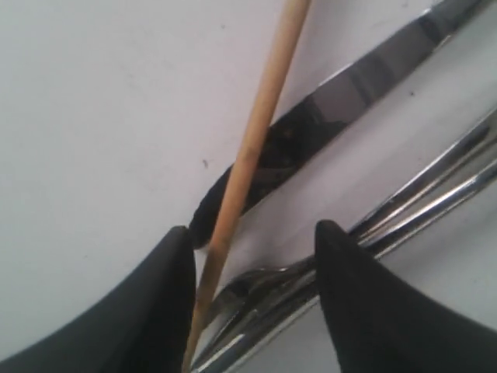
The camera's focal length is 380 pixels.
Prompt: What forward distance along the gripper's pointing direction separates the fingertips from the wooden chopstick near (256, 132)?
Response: 0.8 centimetres.

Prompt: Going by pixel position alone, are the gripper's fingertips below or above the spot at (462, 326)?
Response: Above.

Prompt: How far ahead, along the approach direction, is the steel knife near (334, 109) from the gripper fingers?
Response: 1.9 centimetres.

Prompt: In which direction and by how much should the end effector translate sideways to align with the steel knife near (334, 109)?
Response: Right 2.8 centimetres.

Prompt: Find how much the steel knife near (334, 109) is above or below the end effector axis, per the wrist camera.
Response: Up 4.8 centimetres.

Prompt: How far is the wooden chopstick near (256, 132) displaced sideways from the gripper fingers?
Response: Right 0.3 centimetres.

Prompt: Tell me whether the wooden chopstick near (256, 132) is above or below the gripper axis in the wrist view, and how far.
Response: Up 4.3 centimetres.

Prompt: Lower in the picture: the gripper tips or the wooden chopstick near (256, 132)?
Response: The gripper tips.

